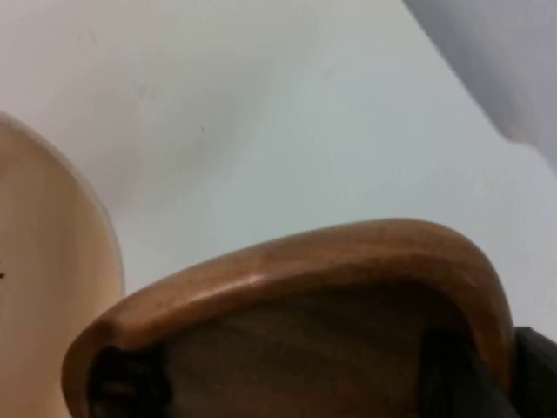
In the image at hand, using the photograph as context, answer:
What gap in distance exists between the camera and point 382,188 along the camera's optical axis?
1.450 feet

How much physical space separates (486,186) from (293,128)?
0.702 ft

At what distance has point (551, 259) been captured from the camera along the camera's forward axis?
0.545 meters

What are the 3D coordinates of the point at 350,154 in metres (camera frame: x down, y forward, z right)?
(-0.056, 0.427, 0.059)

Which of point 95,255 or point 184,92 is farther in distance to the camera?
point 184,92

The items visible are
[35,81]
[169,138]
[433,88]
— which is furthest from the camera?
[433,88]

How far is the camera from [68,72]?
1.062ft

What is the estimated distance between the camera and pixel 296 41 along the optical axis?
0.406 metres

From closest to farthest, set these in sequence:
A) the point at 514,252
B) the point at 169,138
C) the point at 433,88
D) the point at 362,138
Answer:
the point at 169,138 < the point at 362,138 < the point at 433,88 < the point at 514,252

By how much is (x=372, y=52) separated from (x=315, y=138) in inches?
3.83

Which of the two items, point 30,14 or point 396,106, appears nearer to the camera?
point 30,14

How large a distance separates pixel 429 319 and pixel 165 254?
10.16 inches

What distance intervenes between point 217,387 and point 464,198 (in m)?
0.410

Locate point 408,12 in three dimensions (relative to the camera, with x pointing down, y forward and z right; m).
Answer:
(-0.185, 0.468, 0.114)

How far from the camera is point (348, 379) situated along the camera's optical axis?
0.416 feet

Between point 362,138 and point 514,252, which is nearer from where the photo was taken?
point 362,138

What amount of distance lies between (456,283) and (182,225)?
0.274 metres

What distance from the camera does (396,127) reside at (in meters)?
0.453

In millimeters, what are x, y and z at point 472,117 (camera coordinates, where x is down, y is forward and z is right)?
(-99, 499, 182)

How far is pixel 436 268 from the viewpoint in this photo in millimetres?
98

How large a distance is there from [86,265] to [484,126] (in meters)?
0.380

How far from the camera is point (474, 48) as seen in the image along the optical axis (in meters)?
0.498

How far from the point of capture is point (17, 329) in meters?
0.306
